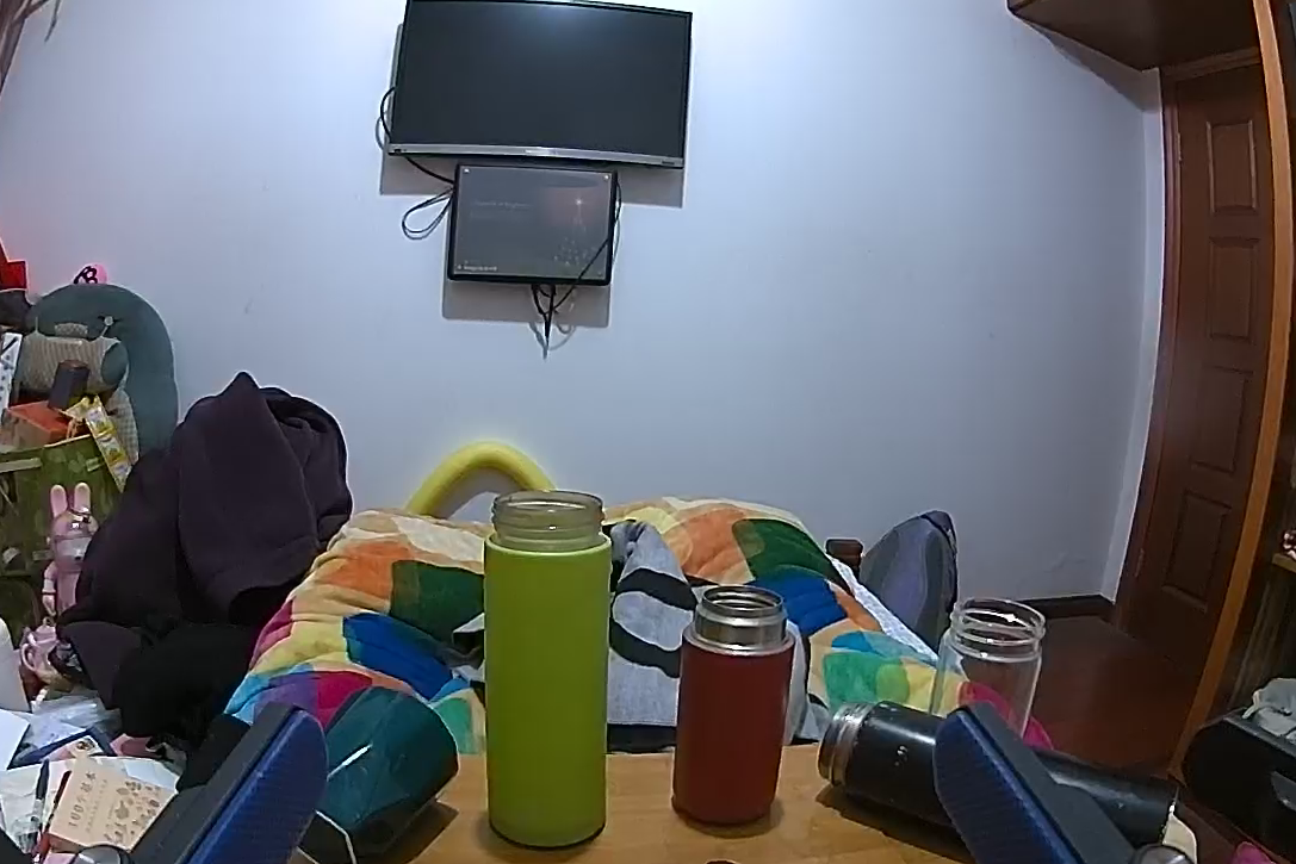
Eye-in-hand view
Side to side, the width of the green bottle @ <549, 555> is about 6 cm.
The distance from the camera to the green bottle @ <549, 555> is 33 cm.
